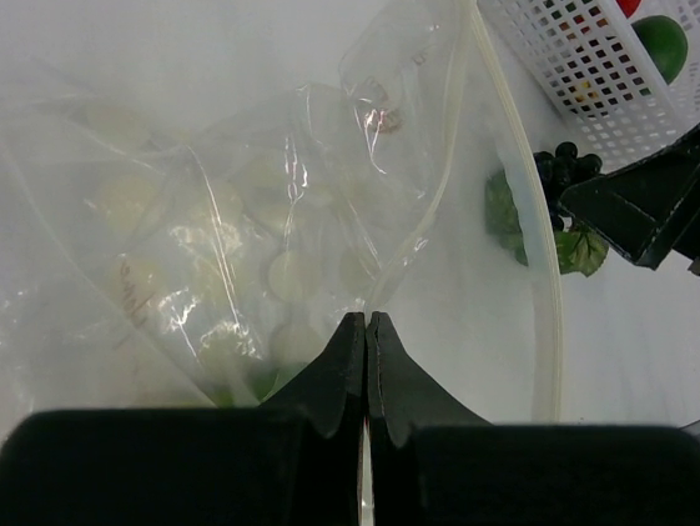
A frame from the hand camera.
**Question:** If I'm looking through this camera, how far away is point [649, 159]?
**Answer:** 259 mm, roughly.

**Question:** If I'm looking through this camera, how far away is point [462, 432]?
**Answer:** 33 mm, roughly.

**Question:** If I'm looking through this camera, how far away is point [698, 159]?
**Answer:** 238 mm, roughly.

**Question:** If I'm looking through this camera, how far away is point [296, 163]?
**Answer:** 297 mm, roughly.

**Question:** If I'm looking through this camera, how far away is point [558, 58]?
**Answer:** 386 mm, roughly.

